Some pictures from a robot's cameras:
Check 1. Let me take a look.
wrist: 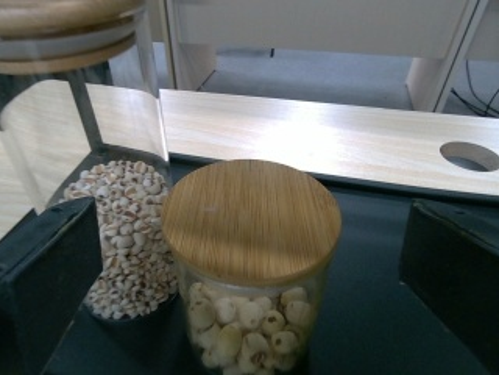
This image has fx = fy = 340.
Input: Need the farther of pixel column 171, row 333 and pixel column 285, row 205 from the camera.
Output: pixel column 171, row 333
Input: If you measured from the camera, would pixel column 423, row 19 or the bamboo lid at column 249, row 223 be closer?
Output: the bamboo lid at column 249, row 223
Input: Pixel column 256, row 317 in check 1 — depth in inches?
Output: 5.4 inches
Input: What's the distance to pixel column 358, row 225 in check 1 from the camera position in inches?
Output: 10.3 inches
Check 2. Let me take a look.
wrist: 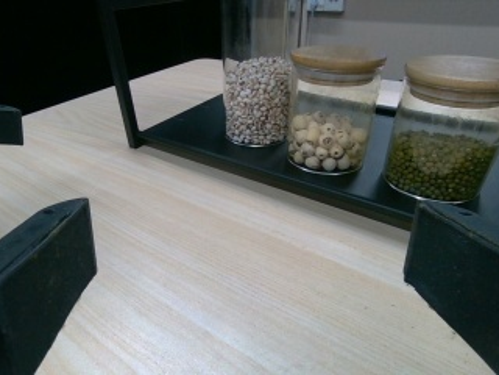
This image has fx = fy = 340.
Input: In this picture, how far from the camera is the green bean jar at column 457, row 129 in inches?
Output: 8.4 inches
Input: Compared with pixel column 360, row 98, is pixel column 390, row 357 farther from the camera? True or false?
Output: false
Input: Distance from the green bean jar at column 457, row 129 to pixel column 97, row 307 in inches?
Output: 9.0 inches
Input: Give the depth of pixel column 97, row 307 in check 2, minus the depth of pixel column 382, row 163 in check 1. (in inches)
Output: -6.6 inches
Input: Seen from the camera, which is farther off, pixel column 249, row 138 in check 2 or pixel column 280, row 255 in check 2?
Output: pixel column 249, row 138 in check 2
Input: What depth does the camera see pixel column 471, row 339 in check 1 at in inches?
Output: 3.1 inches
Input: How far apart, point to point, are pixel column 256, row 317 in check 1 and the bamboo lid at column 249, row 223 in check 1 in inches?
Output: 1.5 inches
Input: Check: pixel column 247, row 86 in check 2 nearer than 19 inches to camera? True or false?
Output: true
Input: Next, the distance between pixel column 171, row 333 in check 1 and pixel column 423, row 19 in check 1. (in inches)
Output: 68.7 inches
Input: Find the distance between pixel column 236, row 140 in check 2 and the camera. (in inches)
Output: 12.6 inches
